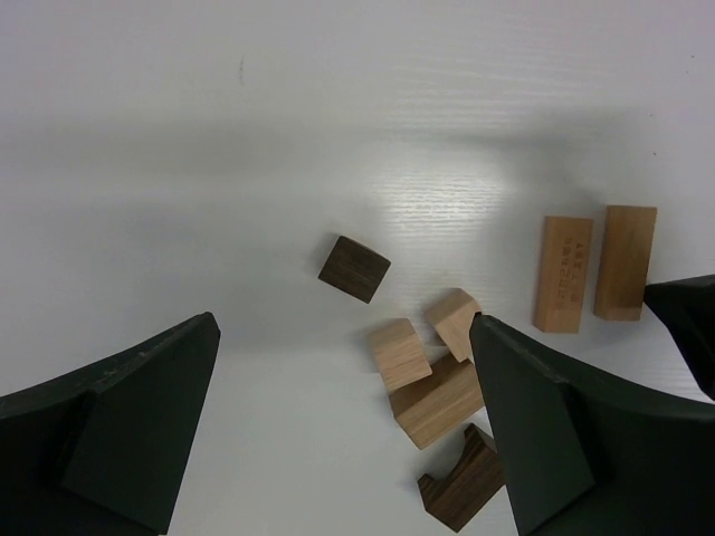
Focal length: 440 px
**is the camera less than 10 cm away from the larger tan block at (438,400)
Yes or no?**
No.

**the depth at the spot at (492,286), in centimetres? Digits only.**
28.9

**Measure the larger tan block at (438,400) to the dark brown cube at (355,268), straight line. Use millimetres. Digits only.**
96

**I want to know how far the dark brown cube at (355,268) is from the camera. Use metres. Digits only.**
0.265

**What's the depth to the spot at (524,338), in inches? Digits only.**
4.5

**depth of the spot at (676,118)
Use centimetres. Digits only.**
27.6

